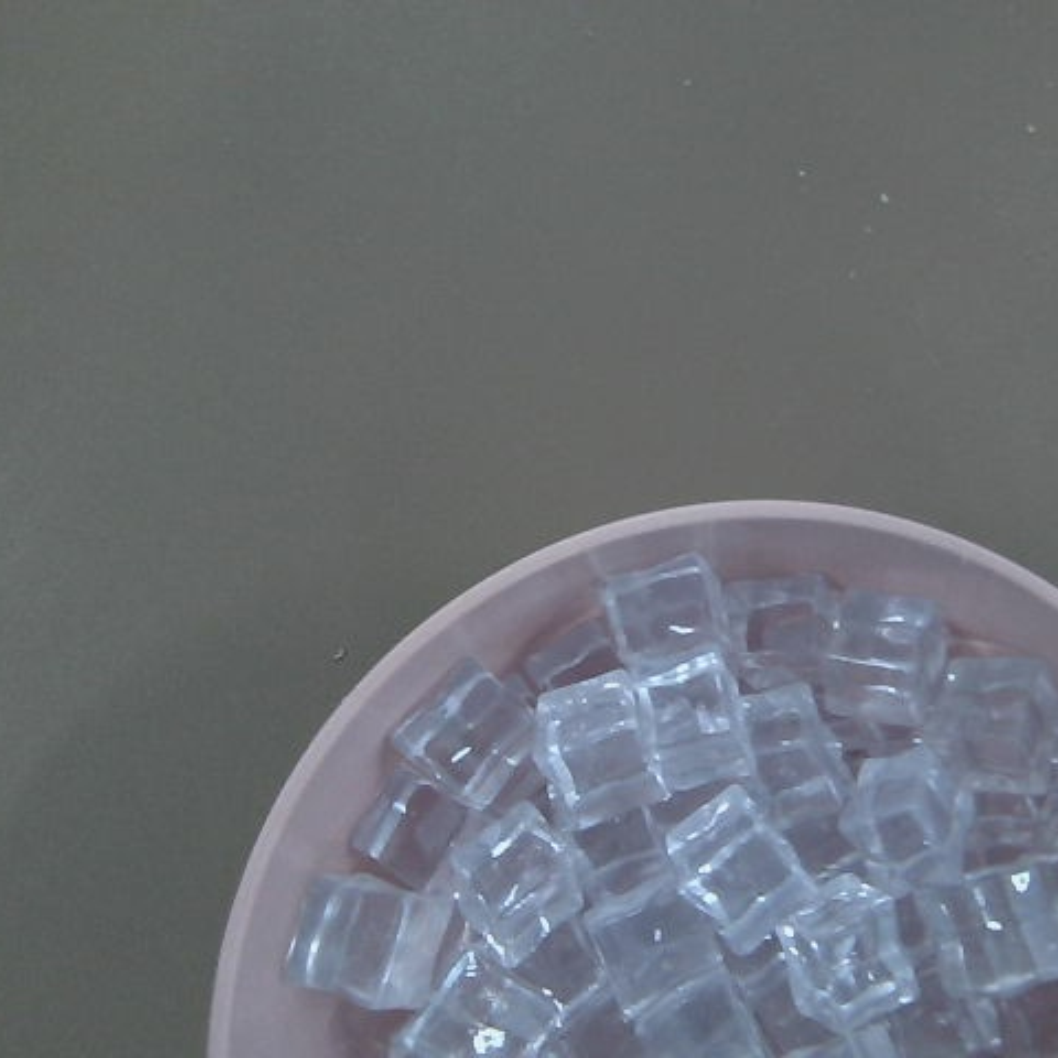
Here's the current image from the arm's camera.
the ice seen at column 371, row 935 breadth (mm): 29
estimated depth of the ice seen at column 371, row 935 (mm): 209
